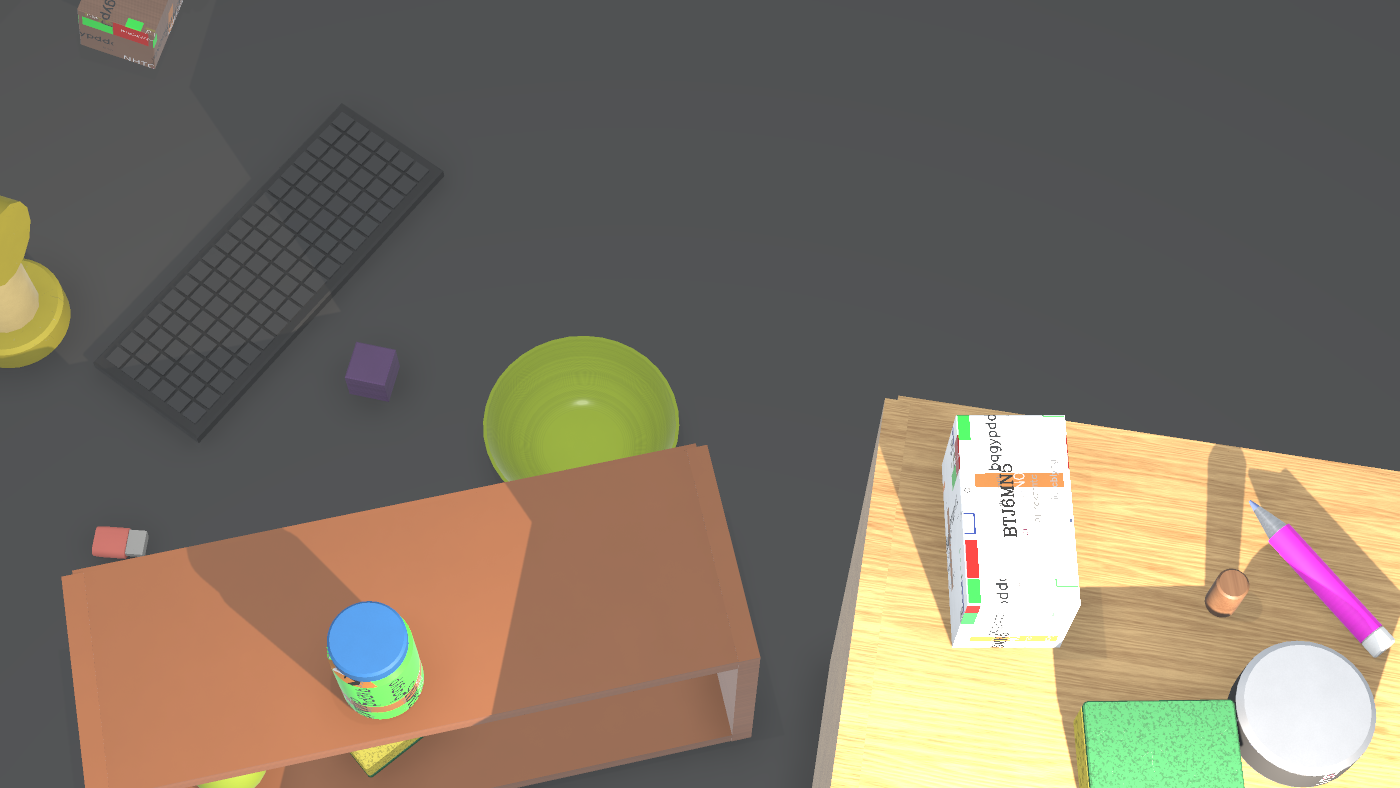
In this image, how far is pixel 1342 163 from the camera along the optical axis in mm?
2187

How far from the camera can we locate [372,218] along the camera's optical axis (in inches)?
83.91

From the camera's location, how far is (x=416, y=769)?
1897 mm

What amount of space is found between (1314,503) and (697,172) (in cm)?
89.3

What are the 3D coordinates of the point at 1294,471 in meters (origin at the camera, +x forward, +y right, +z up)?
(1.440, 0.388, -0.051)

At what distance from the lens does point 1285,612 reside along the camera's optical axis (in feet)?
4.59

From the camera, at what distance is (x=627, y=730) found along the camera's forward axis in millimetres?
1914

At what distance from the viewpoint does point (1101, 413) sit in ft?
6.79

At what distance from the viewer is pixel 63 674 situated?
1948 mm

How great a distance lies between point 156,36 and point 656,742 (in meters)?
0.83

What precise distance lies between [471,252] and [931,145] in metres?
0.47

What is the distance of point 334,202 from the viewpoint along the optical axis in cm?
213.5

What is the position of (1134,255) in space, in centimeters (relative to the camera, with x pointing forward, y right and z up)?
(214.0, 42.2, 13.4)

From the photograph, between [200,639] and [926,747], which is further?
[200,639]

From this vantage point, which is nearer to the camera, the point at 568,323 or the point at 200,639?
the point at 200,639

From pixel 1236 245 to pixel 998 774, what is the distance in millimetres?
943

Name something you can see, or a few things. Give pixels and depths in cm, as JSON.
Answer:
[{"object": "marker", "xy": [1324, 583], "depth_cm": 138.9}, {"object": "cube", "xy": [372, 371], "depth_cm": 203.5}]
